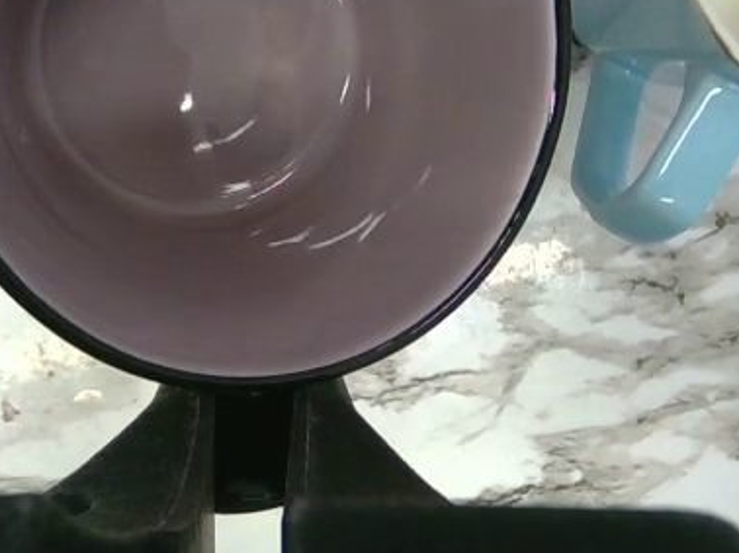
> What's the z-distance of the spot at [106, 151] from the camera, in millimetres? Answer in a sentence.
Relative to the camera, the spot at [106, 151] sits at a depth of 125 millimetres.
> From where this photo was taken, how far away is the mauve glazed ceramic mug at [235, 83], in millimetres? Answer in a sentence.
The camera is separated from the mauve glazed ceramic mug at [235, 83] by 131 millimetres.
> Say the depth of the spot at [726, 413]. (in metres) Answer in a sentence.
Looking through the camera, the spot at [726, 413] is about 0.283 metres away.
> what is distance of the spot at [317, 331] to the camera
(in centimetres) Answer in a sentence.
From the viewpoint of this photo, the spot at [317, 331] is 11.0 centimetres away.
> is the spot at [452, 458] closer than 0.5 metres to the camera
Yes
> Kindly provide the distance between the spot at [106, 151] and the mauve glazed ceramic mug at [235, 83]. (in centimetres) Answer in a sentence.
Measured point to point, the spot at [106, 151] and the mauve glazed ceramic mug at [235, 83] are 2.5 centimetres apart.
